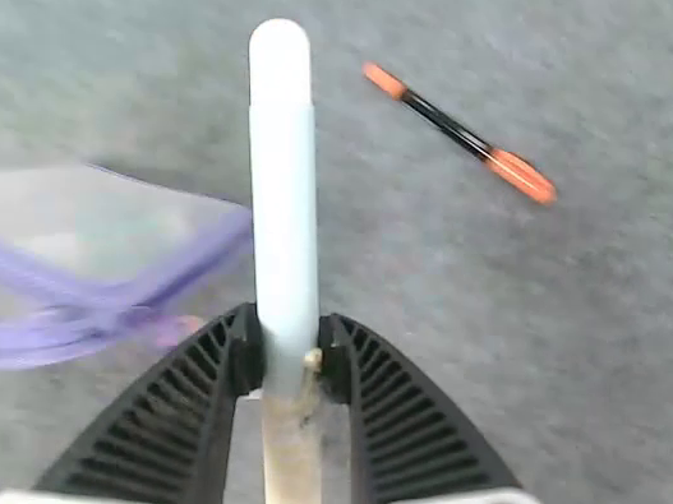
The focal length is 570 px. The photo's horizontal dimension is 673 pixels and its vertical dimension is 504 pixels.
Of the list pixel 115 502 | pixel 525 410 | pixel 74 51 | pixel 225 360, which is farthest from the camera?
pixel 74 51

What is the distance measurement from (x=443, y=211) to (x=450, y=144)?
4.4cm

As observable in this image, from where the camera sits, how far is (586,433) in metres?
0.315

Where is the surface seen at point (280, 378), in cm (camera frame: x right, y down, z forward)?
(-1.2, 2.8, 12.8)

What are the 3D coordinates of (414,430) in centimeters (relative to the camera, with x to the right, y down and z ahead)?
(1.3, 2.9, 9.6)

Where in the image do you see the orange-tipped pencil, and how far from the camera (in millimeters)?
(455, 132), 358 millimeters

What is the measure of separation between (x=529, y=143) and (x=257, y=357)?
28.3 cm

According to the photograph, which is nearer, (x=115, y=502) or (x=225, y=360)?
(x=115, y=502)

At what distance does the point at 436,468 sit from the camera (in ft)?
0.283

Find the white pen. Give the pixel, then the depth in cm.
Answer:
(282, 183), 12.0 cm

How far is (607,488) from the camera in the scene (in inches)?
12.13

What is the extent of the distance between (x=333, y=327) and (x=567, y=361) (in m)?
0.241

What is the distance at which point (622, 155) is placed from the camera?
1.149 ft

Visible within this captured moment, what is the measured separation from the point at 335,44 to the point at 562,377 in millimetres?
250

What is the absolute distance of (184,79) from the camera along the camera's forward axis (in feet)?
1.251

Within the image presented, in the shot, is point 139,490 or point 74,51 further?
point 74,51

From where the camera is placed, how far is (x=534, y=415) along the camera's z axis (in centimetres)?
32.0

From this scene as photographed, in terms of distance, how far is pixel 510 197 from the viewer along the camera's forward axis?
34.9 centimetres

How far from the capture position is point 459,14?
0.379 meters
